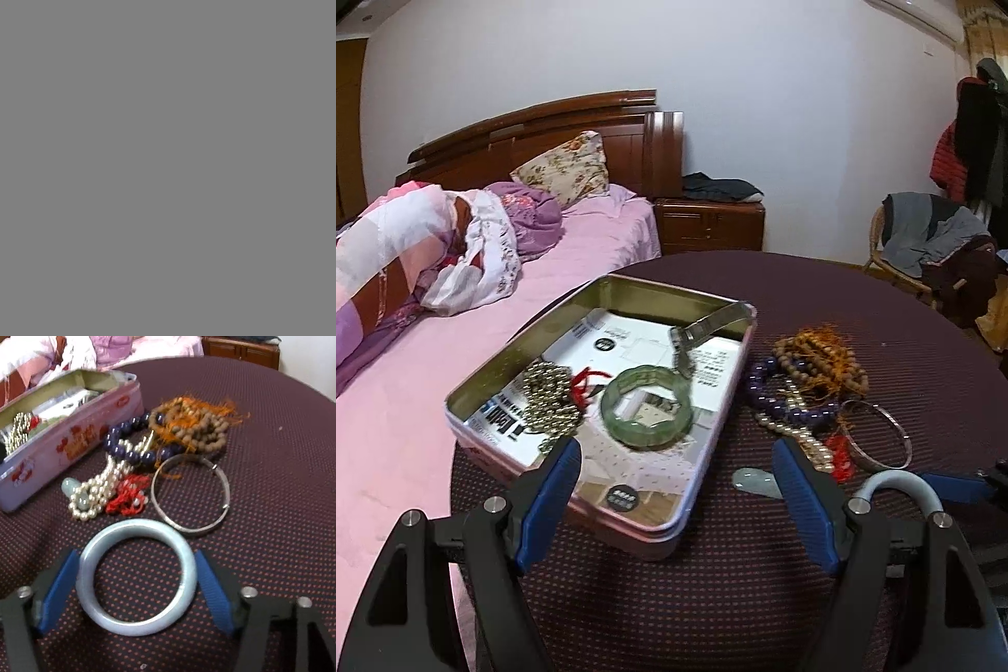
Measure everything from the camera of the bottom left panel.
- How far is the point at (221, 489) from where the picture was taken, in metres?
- About 0.158 m from the camera.
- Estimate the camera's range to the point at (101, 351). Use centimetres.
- 74.2 cm from the camera.
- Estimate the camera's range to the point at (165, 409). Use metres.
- Estimated at 0.201 m.
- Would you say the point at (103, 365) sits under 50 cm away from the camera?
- No
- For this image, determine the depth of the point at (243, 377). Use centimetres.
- It's about 27.8 cm away.
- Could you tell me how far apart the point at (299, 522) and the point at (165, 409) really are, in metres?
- About 0.165 m.
